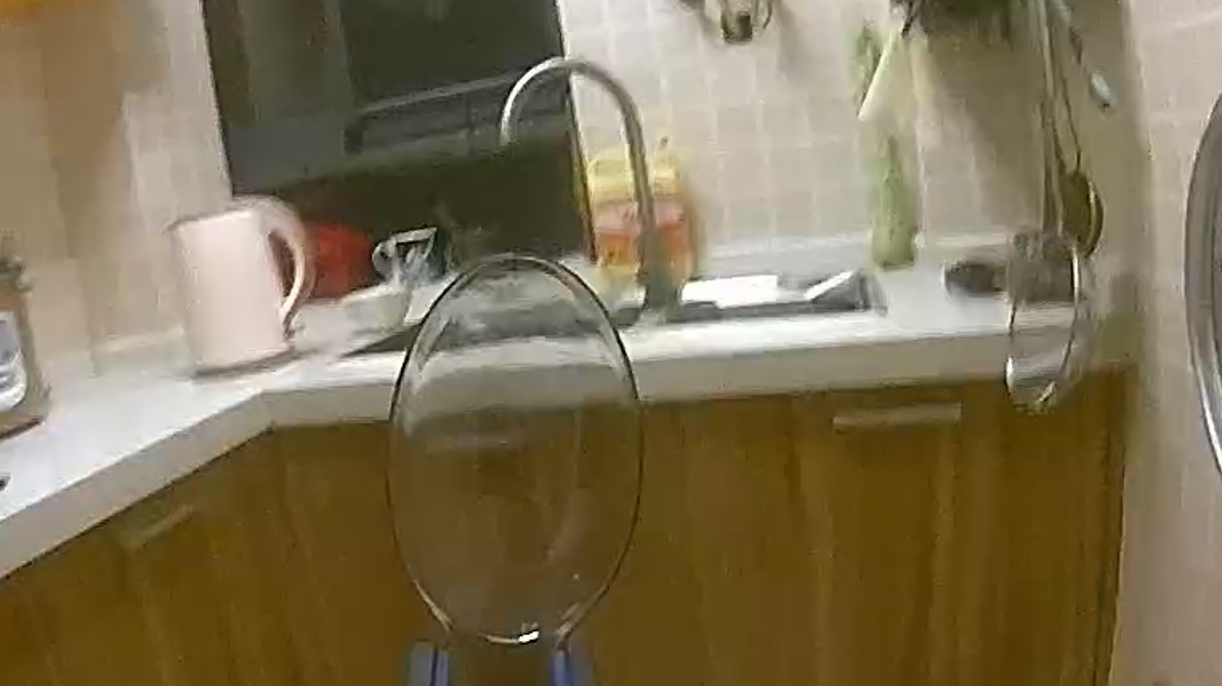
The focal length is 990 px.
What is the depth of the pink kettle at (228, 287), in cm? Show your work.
True span ~ 18.5 cm
Endpoints: (183, 292), (311, 278)
Apparent span = sqrt((311 - 183)**2 + (292 - 278)**2) = 129 px
Depth = focal length * true span / apparent span = 990 * 18.5 / 129 = 142.0 cm
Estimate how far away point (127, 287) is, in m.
1.644
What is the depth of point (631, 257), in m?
1.533
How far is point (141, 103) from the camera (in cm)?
157.6
